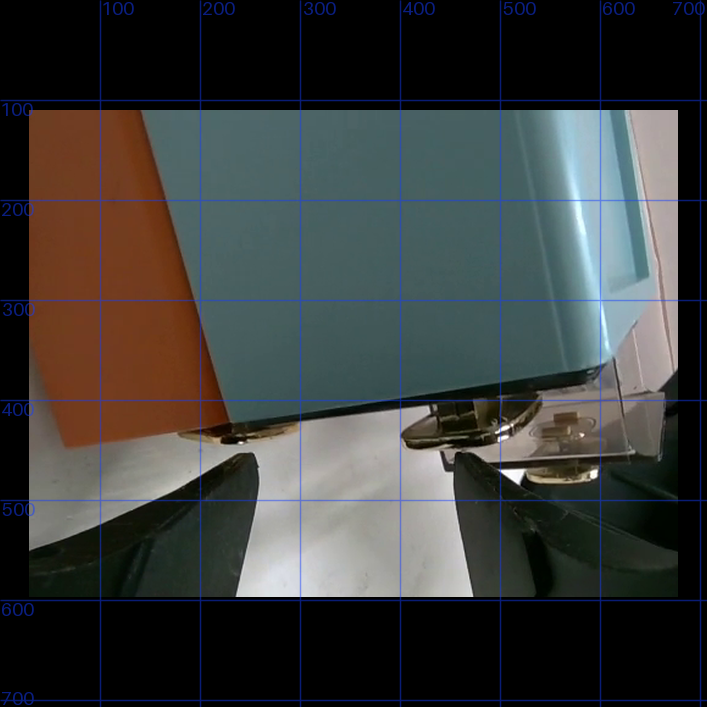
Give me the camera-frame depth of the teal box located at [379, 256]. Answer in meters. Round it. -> 0.07 m
